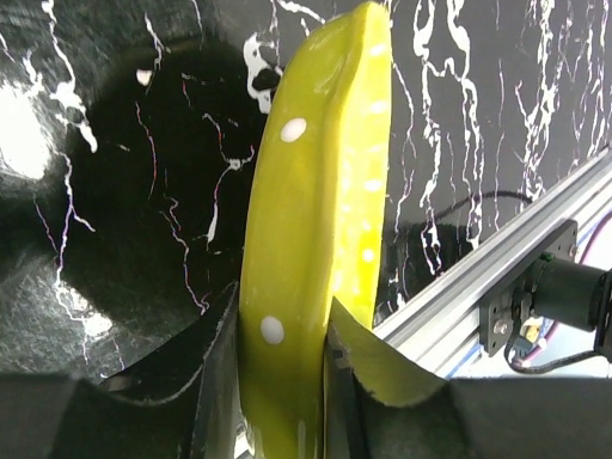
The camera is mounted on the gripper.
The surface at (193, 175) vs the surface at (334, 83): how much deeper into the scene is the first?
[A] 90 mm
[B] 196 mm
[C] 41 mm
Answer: [A] 90 mm
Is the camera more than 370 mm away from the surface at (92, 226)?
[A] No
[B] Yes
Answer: [A] No
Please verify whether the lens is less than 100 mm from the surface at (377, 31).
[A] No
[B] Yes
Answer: [A] No
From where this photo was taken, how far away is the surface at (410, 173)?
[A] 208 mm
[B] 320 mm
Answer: [B] 320 mm
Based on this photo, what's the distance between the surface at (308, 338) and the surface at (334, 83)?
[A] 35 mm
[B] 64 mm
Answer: [B] 64 mm
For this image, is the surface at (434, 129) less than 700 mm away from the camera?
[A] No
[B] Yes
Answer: [B] Yes
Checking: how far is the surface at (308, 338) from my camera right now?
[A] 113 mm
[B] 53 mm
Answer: [A] 113 mm
